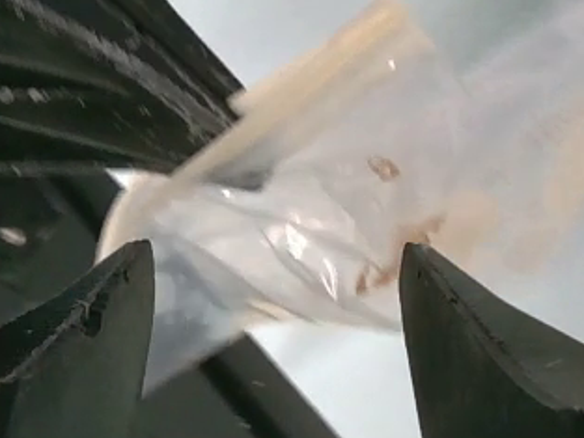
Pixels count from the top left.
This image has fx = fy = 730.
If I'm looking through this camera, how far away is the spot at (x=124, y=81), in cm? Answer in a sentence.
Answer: The estimated depth of the spot at (x=124, y=81) from the camera is 14.5 centimetres.
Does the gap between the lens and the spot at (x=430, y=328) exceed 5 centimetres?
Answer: yes
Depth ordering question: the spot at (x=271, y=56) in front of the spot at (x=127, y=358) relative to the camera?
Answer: no
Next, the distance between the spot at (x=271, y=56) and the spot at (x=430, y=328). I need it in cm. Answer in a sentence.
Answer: A string stretched from the spot at (x=271, y=56) to the spot at (x=430, y=328) would measure 37.7 centimetres.
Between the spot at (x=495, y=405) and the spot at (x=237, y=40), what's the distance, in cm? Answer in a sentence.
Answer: The 3D distance between the spot at (x=495, y=405) and the spot at (x=237, y=40) comes to 43.3 centimetres.
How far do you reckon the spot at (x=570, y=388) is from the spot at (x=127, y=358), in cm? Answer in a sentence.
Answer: The spot at (x=570, y=388) and the spot at (x=127, y=358) sit about 7.5 centimetres from each other.
